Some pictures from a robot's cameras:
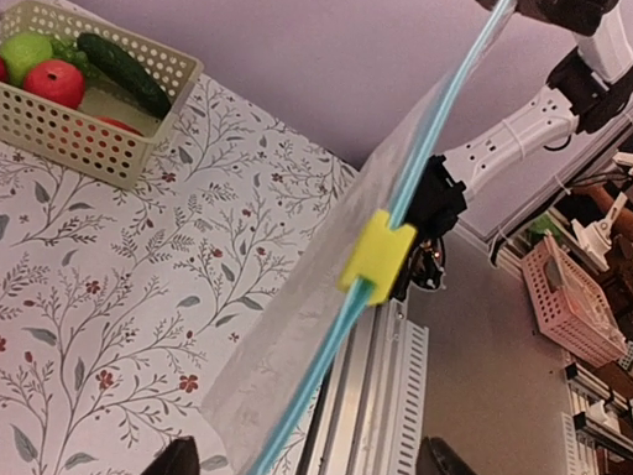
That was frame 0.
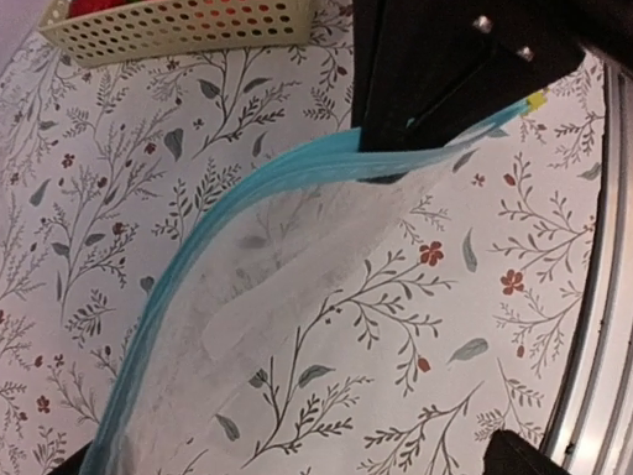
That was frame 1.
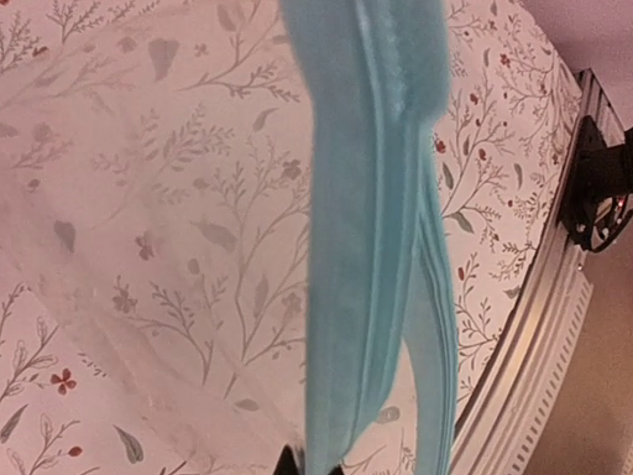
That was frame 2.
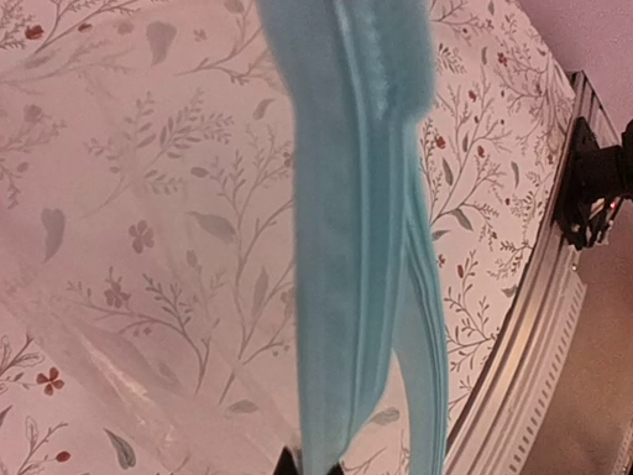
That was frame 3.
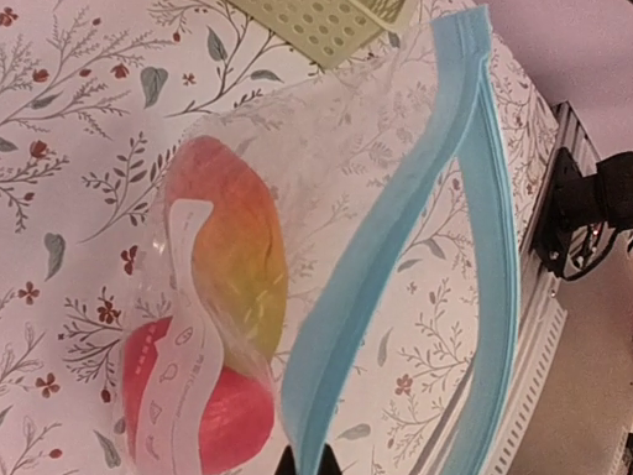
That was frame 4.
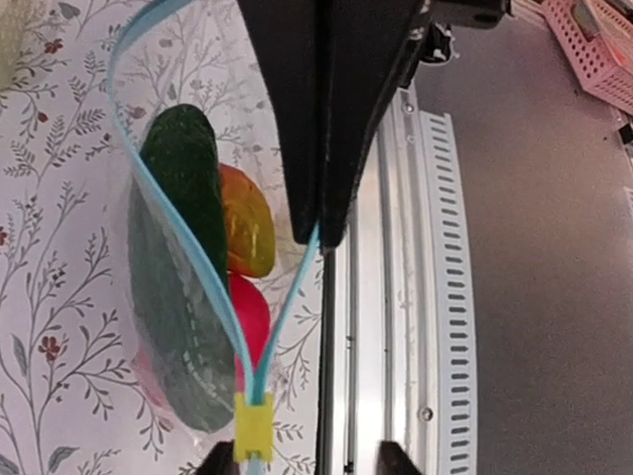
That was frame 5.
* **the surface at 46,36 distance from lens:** 0.298 m
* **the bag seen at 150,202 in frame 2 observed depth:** 0.230 m
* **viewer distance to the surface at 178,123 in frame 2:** 0.243 m
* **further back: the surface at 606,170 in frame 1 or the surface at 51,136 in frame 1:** the surface at 51,136 in frame 1
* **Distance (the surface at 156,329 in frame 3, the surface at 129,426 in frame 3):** 0.056 m
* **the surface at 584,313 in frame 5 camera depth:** 0.387 m
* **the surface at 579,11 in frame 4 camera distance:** 0.471 m
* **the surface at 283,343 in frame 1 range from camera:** 0.288 m
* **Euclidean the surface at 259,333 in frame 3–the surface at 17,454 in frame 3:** 0.156 m
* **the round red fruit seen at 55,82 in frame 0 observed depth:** 0.381 m
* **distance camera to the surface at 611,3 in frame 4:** 0.431 m
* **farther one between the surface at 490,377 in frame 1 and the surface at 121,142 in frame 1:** the surface at 121,142 in frame 1
